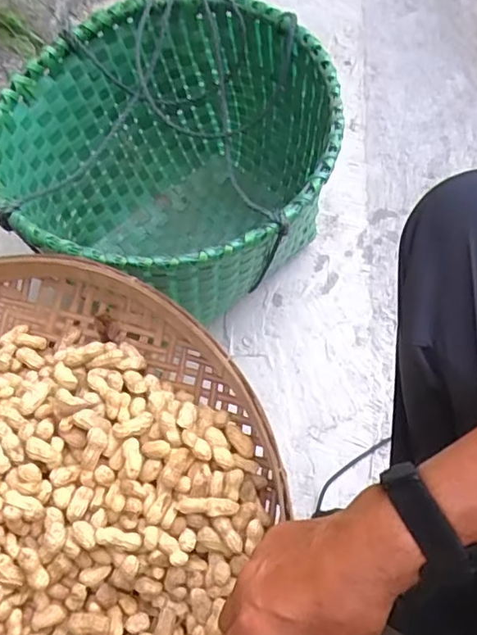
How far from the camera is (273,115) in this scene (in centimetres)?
90.7

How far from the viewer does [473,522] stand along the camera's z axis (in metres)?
0.298

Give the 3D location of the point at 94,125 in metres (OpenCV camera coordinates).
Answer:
(-0.224, -0.299, 0.884)

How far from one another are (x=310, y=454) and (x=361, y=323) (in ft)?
0.736

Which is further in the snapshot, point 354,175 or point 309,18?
point 309,18

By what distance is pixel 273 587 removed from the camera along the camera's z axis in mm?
333

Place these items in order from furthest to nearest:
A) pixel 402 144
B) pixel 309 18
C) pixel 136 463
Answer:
pixel 309 18 > pixel 402 144 > pixel 136 463

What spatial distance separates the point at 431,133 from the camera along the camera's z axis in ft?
3.550

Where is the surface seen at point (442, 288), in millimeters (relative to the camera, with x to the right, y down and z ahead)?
(135, -19, 381)

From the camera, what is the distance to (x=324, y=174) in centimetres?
65.3

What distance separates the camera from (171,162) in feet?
3.278

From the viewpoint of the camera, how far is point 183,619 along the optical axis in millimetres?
463

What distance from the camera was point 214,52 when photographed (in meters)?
0.846

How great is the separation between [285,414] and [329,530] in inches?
19.71

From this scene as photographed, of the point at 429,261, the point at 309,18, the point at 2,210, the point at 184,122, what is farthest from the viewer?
the point at 309,18

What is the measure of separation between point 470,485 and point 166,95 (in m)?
0.793

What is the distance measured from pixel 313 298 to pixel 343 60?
55.8 centimetres

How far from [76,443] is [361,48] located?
101.3 cm

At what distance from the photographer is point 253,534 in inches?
18.20

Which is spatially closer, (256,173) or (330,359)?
(330,359)

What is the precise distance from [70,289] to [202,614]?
12.83 inches

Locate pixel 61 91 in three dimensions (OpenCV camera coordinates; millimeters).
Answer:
(-256, -328, 822)
